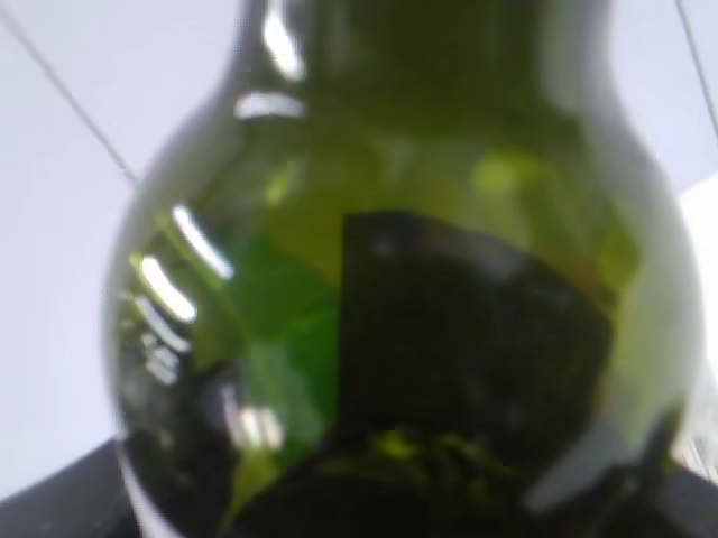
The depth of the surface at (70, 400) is 18.1 in.
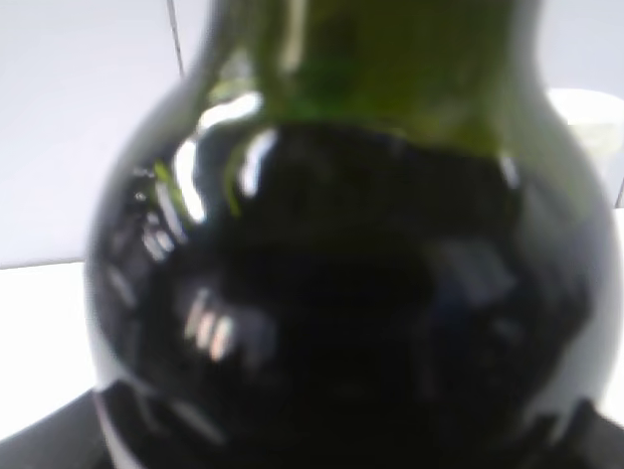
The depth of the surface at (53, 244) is 17.3 in.
